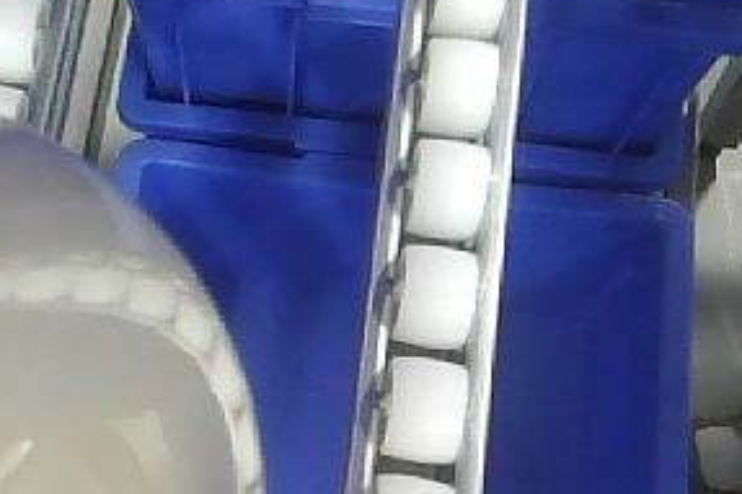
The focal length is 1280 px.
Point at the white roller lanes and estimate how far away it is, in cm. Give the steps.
Location: (443, 218)
Endpoints: (396, 165), (492, 174)
Size in pixels = √((492 − 396)² + (174 − 165)²) = 96 px
Physical size ≈ 2.8 cm
Depth = focal length × physical size / size in pixels = 1280 × 2.8 / 96 = 37.3 cm
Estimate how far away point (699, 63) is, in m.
0.67
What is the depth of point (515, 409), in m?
0.80
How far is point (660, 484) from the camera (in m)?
0.70
